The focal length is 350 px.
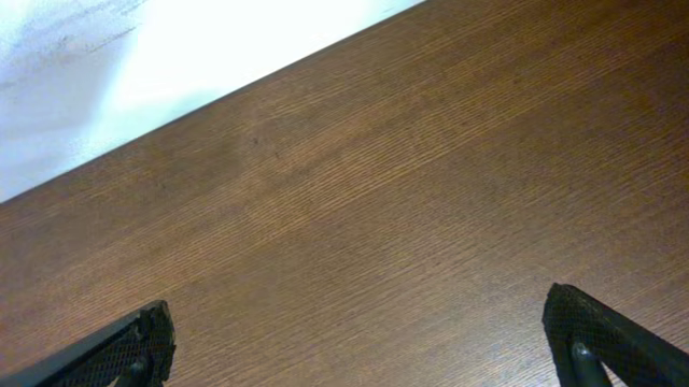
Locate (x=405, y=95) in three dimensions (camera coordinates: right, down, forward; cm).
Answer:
(6.0, -9.1, 32.8)

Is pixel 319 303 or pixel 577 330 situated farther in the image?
pixel 319 303

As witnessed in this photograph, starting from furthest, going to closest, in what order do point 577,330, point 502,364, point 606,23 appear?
point 606,23
point 502,364
point 577,330

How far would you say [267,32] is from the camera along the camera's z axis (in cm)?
29.0

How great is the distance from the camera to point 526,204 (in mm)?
303

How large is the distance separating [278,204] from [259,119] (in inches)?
3.32

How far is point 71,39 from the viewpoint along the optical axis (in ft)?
0.711

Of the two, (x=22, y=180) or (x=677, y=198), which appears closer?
(x=677, y=198)

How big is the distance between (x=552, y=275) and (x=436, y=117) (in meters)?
0.169

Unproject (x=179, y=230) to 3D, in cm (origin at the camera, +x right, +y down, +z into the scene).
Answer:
(-14.8, 3.5, 31.7)

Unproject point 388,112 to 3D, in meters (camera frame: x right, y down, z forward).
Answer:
(0.044, -0.075, 0.326)

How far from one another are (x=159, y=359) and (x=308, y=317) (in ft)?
0.714

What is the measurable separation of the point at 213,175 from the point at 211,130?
0.045m

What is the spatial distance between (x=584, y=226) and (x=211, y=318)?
1.085 ft

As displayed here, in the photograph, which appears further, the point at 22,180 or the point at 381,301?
the point at 22,180

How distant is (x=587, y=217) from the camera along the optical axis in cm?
29.8

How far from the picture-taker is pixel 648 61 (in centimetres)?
32.1

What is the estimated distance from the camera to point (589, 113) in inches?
12.39

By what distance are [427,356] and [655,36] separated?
14.23 inches

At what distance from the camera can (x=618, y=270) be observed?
289 mm

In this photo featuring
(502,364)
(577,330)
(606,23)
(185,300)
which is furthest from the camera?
(606,23)

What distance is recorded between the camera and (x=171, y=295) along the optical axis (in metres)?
0.307

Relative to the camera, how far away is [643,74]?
319 millimetres
